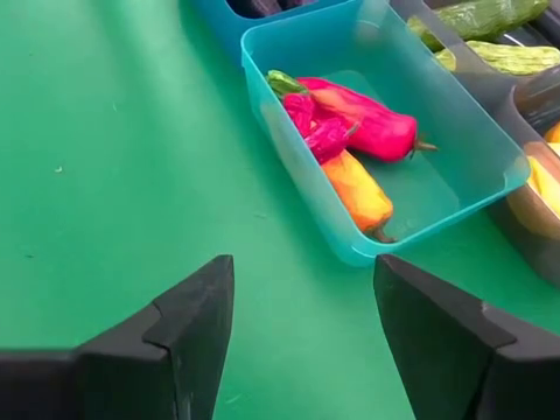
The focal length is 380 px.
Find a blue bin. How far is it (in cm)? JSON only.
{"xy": [229, 23], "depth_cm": 30.7}
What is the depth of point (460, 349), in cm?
6.9
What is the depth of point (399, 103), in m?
0.32
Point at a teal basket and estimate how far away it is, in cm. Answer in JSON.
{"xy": [348, 42], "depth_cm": 32.5}
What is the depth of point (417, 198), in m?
0.29
